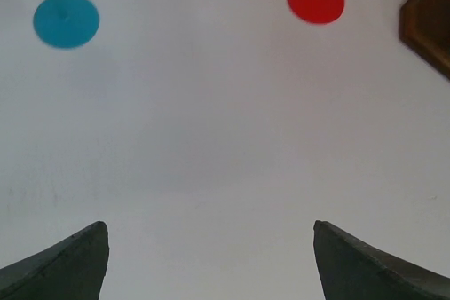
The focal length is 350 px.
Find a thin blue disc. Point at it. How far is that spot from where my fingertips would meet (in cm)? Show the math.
Where the fingertips would meet: pixel (210, 231), depth ≈ 14.9 cm
Thin blue disc: pixel (66, 19), depth ≈ 39.8 cm
Ahead = object depth - fingertip depth = 39.8 - 14.9 = 24.9 cm
Right of the fingertips ≈ -17.2 cm
Down from the fingertips ≈ -21.5 cm
Total distance = √(ahead² + right² + down²) = √(24.9² + (-17.2)² + (-21.5)²) = 37.1 cm
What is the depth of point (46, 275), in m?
0.094
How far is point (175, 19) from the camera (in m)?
0.411
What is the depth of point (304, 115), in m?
0.394
